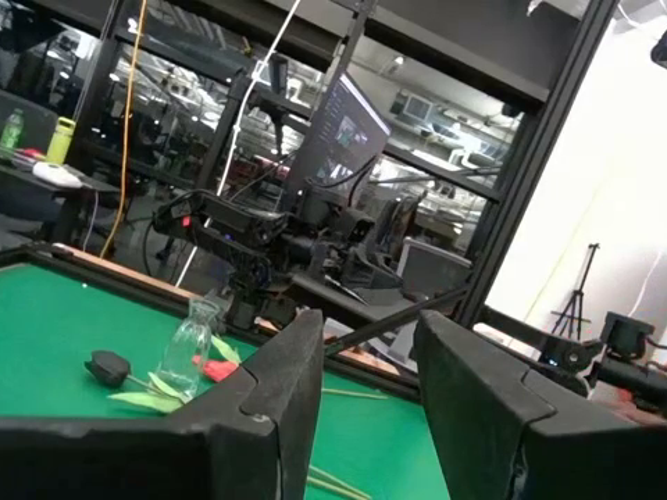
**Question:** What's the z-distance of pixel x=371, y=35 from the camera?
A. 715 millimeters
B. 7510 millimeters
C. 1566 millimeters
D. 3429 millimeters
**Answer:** D

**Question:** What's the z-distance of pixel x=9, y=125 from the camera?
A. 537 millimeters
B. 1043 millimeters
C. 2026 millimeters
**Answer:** C

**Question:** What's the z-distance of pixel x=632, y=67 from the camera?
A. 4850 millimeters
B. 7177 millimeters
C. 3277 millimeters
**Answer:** C

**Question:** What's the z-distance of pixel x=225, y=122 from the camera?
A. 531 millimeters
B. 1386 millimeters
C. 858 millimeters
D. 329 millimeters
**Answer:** B

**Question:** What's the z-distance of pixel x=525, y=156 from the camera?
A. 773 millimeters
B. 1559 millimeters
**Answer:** A

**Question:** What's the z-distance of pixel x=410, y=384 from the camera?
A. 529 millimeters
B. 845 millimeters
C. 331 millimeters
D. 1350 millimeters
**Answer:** B

